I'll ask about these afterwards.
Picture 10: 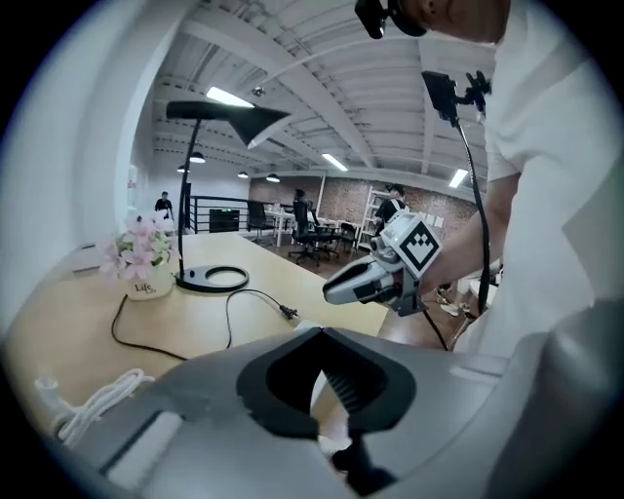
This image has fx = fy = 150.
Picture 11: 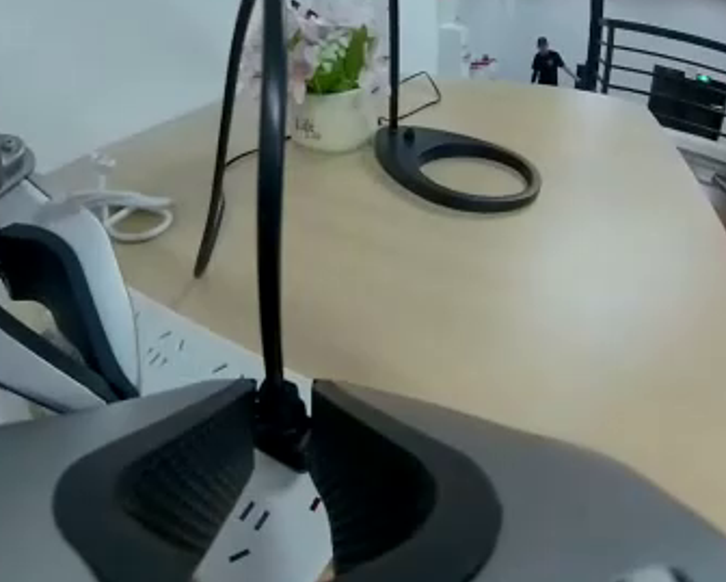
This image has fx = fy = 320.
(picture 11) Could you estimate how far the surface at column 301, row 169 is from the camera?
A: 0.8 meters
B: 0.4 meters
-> B
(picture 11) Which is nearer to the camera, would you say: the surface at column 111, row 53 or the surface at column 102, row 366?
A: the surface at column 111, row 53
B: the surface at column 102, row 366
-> B
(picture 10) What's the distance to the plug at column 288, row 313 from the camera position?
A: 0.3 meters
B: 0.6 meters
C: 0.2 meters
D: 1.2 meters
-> A
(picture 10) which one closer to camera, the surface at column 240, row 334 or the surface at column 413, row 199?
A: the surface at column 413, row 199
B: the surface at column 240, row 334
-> B
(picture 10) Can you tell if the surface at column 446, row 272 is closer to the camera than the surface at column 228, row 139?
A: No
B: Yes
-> B
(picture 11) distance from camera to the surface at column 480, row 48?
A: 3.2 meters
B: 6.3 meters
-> A
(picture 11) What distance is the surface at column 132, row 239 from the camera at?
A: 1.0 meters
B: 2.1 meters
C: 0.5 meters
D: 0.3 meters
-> D
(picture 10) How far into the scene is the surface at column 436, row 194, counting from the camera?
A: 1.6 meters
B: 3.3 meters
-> B
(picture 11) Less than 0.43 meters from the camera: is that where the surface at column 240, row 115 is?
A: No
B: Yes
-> A
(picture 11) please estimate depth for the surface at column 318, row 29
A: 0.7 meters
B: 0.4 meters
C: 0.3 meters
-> C
